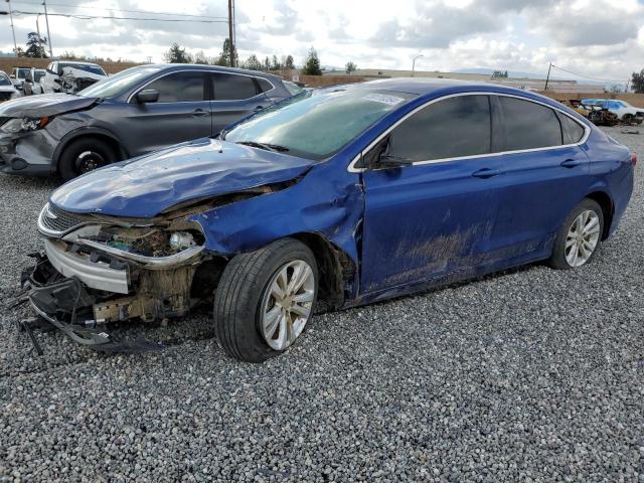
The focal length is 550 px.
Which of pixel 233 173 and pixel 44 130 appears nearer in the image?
pixel 233 173

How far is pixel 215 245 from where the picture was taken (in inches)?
114

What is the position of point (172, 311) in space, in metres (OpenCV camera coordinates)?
(-0.84, 0.39, 3.08)

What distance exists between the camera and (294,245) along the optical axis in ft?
10.2

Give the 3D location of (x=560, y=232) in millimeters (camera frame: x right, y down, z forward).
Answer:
(2089, -75, 4805)

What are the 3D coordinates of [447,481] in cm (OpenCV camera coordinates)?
(54, 103, 236)

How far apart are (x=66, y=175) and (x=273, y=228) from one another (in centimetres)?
501

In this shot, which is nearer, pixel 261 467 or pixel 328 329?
pixel 261 467

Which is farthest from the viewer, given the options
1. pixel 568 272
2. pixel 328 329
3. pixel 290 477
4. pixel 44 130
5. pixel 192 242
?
pixel 44 130

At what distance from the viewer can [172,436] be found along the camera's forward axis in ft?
8.29

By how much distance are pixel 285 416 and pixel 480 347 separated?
1.46 meters

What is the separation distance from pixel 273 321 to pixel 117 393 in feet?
2.94

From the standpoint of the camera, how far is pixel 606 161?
4.92m

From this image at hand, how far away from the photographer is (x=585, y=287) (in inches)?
185

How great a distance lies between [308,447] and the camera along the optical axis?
2510 millimetres

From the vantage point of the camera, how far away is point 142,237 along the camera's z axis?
9.53 feet

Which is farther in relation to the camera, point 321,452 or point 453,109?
point 453,109

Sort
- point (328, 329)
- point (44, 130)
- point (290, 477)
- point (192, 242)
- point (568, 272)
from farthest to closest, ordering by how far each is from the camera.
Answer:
point (44, 130)
point (568, 272)
point (328, 329)
point (192, 242)
point (290, 477)

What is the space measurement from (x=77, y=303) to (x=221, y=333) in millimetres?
784

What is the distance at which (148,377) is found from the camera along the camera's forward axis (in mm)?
2967

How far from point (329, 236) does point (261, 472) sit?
1398mm

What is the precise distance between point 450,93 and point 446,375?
6.56ft

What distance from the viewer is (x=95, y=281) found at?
293 centimetres
